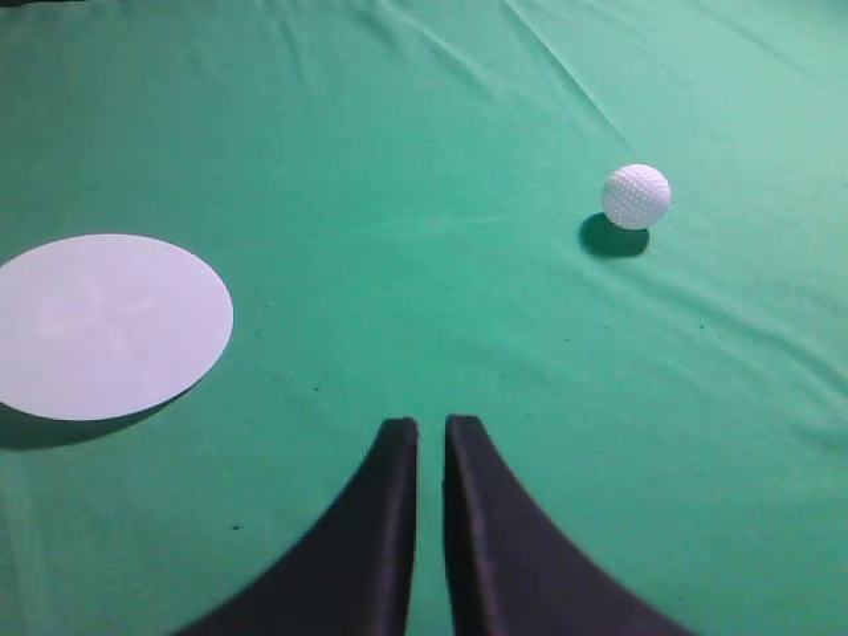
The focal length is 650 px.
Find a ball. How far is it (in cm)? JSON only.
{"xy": [637, 191], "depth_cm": 38.3}
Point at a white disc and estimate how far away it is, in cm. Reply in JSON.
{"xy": [115, 321], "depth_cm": 31.6}
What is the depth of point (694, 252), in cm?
40.1
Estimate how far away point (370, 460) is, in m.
0.10
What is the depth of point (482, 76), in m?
0.54
